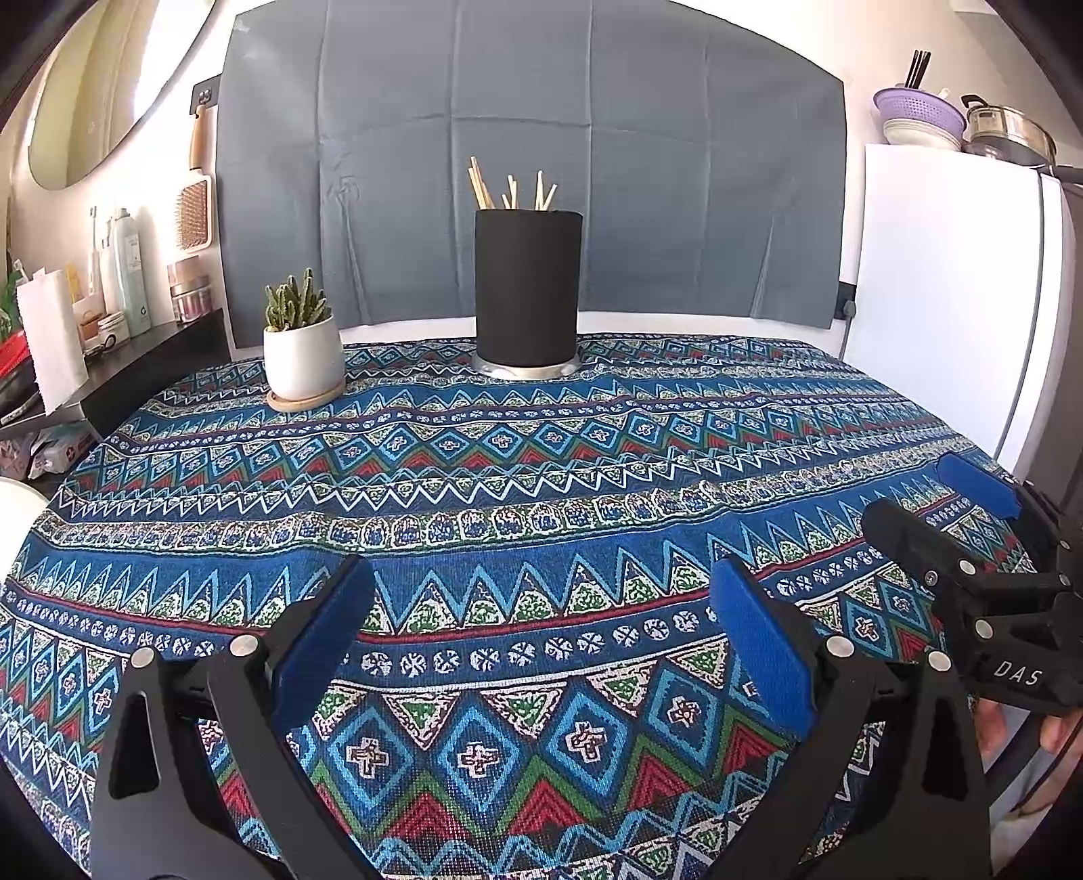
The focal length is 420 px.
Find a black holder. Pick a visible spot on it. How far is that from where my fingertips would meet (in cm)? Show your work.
Where the fingertips would meet: at (539, 549), depth ≈ 13.1 cm
Black holder: at (527, 288), depth ≈ 36.4 cm
Ahead = object depth - fingertip depth = 36.4 - 13.1 = 23.3 cm
Right of the fingertips ≈ -1.1 cm
Down from the fingertips ≈ -17.5 cm
Total distance = √(ahead² + right² + down²) = √(23.3² + (-1.1)² + (-17.5)²) = 29.2 cm
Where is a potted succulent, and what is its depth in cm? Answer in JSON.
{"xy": [300, 342], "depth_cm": 30.6}
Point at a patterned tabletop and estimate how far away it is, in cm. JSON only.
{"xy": [541, 487], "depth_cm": 24.7}
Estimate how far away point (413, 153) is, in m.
0.463
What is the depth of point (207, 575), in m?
0.160
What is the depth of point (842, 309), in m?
0.725
